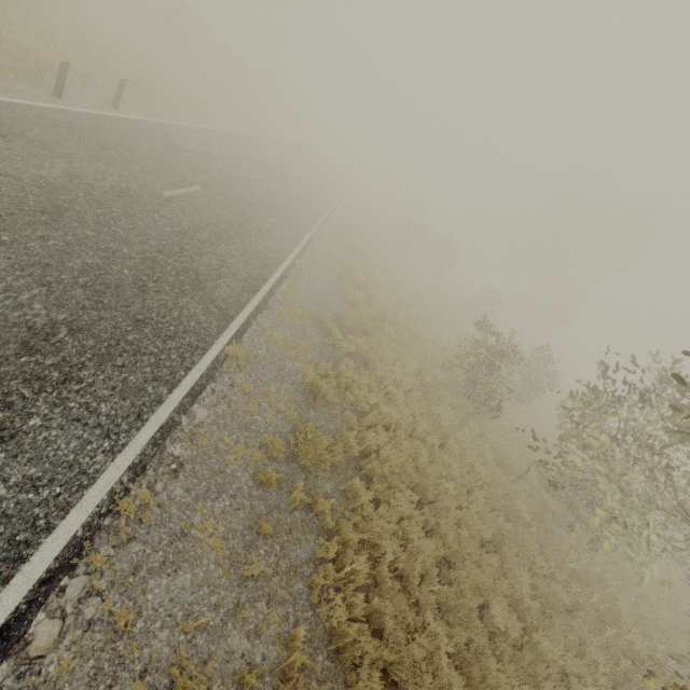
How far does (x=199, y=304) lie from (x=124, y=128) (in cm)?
818

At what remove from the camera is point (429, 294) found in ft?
79.0

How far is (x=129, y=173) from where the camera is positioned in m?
9.09

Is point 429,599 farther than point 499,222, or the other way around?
point 499,222

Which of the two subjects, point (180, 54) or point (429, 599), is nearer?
point (429, 599)

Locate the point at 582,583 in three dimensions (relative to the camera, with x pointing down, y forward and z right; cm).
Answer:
(652, 942, 649)

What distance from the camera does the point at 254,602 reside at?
13.9ft

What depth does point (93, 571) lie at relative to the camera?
345cm

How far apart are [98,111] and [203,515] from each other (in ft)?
42.2

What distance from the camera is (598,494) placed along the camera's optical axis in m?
10.7

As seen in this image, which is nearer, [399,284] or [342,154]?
[399,284]

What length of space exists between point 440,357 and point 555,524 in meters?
6.79

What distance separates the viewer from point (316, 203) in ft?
69.5

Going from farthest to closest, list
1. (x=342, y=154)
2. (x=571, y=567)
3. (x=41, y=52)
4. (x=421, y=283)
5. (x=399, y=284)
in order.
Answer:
(x=342, y=154) > (x=421, y=283) > (x=399, y=284) > (x=41, y=52) > (x=571, y=567)

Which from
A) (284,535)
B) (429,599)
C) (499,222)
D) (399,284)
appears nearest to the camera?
(284,535)

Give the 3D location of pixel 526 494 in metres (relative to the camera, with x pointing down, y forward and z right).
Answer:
(4.78, 11.05, 5.82)

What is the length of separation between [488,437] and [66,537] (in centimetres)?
1251

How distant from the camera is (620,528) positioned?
637cm

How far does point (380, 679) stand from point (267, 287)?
842 centimetres

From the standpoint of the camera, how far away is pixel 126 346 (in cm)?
535

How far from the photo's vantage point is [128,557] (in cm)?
376

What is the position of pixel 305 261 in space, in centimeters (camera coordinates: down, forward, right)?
(-324, 1340, -153)
